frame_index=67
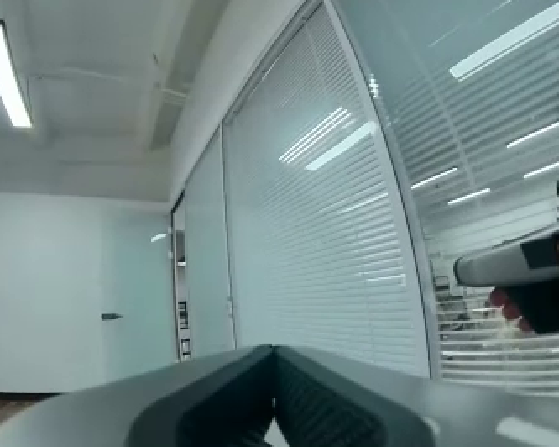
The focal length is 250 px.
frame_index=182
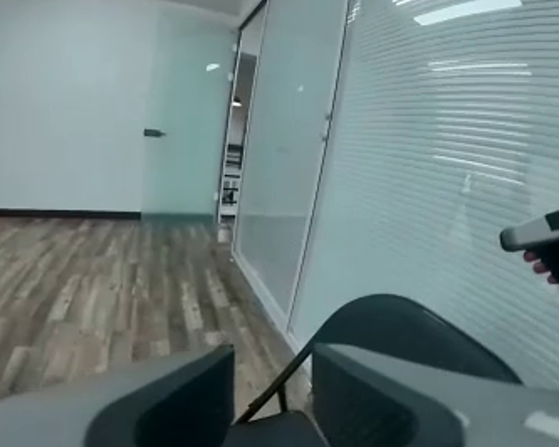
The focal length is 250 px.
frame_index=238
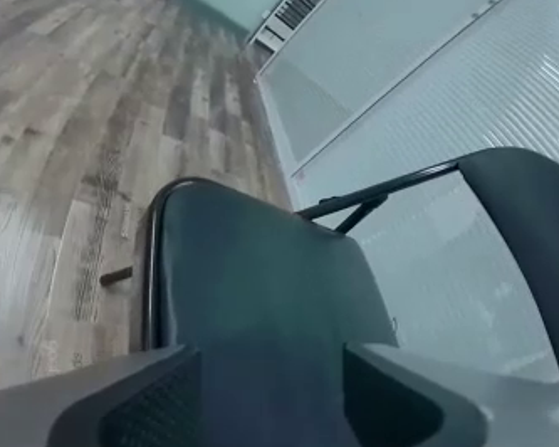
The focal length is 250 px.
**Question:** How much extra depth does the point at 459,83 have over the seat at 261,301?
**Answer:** 0.5 meters

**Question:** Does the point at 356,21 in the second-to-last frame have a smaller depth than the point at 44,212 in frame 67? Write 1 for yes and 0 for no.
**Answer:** 1

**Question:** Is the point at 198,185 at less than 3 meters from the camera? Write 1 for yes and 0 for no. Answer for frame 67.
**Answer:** 1

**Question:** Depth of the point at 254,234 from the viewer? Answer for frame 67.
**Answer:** 1.1 meters

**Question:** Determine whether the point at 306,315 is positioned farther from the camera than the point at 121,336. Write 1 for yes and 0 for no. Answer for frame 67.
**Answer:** 0

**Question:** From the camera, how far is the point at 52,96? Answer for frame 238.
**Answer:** 0.5 meters

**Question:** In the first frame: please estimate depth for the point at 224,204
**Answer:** 1.4 meters

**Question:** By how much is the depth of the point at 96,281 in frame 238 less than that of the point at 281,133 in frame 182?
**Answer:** 0.9 meters

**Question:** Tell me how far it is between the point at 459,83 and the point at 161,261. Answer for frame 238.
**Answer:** 1.0 meters

